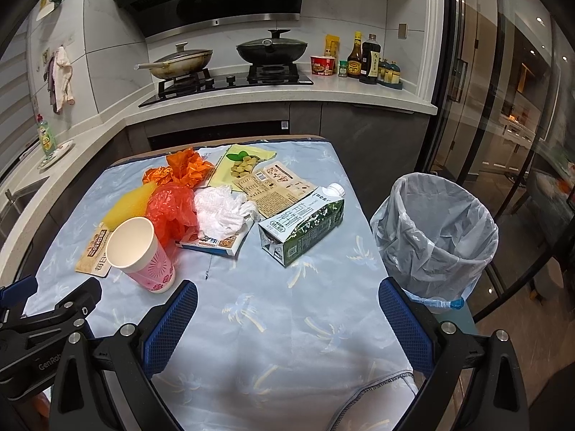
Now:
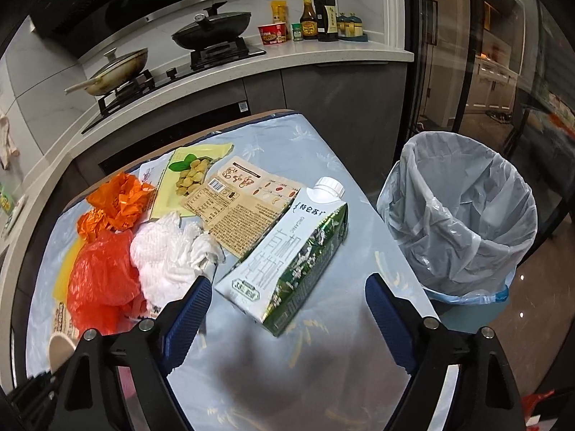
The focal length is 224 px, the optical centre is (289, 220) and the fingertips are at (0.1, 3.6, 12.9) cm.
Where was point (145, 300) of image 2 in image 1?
[197, 233]
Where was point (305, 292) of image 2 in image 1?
[309, 242]
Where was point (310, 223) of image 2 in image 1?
[320, 203]
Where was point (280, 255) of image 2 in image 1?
[300, 214]
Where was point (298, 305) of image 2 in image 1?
[303, 250]
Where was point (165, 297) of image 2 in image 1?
[215, 232]
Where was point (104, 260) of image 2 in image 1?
[181, 196]
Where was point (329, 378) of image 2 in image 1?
[312, 299]
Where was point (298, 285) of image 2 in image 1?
[307, 232]
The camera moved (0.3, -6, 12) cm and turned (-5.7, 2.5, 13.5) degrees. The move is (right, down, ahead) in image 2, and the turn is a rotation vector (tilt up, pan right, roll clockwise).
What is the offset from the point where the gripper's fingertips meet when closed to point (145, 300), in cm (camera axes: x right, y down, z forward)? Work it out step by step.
Match in image 1: (197, 233)
Lens distortion: too large to triangulate
Depth by eye ≈ 17.9 cm
Right of the camera ≈ -14.3 cm
Down from the camera ≈ 8.0 cm
Offset = (right, down, depth) - fingertips = (-14.3, 8.0, 17.9) - (0.1, 3.6, 12.9) = (-14.4, 4.4, 5.0) cm
Would closing now pinch that exact spot? no
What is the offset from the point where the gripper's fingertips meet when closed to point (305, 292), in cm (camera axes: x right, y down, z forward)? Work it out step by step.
Match in image 1: (309, 242)
Lens distortion: small
Corrected for the turn = (309, 242) rotated by (5.7, -2.5, -13.5) degrees = (301, 216)
Shift in y = 216 - 292 = -76 px
Pixels from centre = 216 - 220 = -4 px
Depth = (focal length · move down - pixels from centre · move ahead) / shift = (224 · (-6) - (-4) · 12) / (-76) = (-1344 - (-48)) / (-76) = -1296 / (-76) = 17.1 cm
Right of the camera ≈ 1.3 cm
Down from the camera ≈ 5.7 cm
Offset = (right, down, depth) - fingertips = (1.3, 5.7, 17.1) - (0.1, 3.6, 12.9) = (1.2, 2.1, 4.2) cm
Would closing now pinch that exact spot? no
